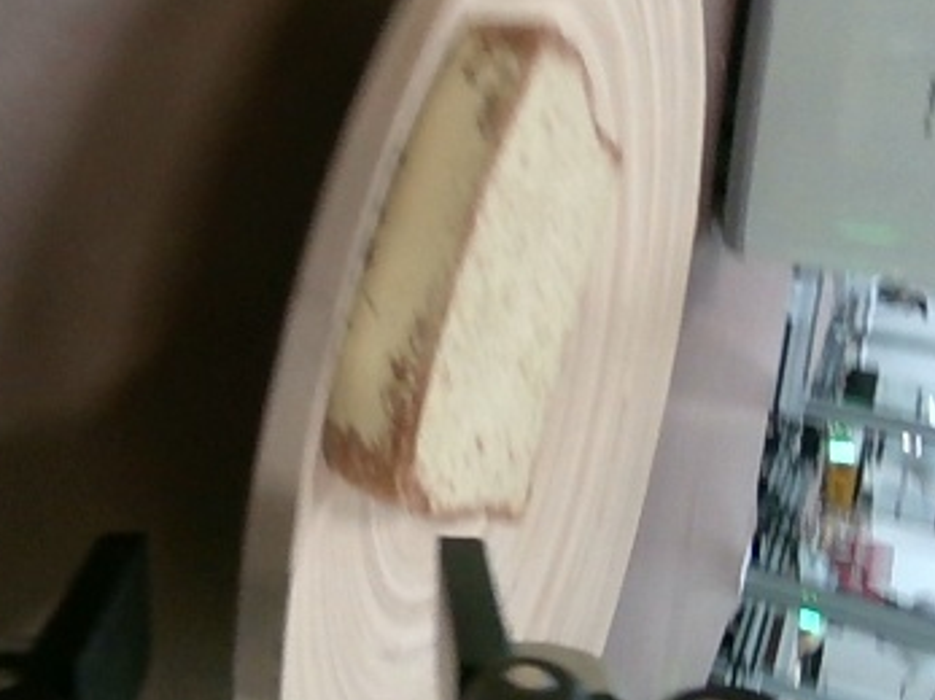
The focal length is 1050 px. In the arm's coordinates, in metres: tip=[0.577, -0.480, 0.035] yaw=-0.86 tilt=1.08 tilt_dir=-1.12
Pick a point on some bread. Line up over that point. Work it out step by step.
Bread: at (480, 281)
Spot straight below the gripper: (82, 556)
Offset right in the picture ≈ 0.065 m
Offset up in the picture ≈ 0.038 m
Picture right, in the arm's axes = (cos(yaw), sin(yaw)) = (cos(-0.86), sin(-0.86)) = (0.652, -0.758)
Picture up, in the arm's axes = (-sin(yaw), cos(yaw)) = (0.758, 0.652)
Move = offset right × picture right + offset up × picture up = 0.065 × (0.652, -0.758) + 0.038 × (0.758, 0.652) = (0.071, -0.024) m
New position = tip + move = (0.577, -0.480) + (0.071, -0.024) = (0.648, -0.504) m
Length of the move = √(0.071² + (-0.024)²) = 0.075 m
Lined up before moving (within 0.02 m)? 0.075 ≥ 0.02, so no
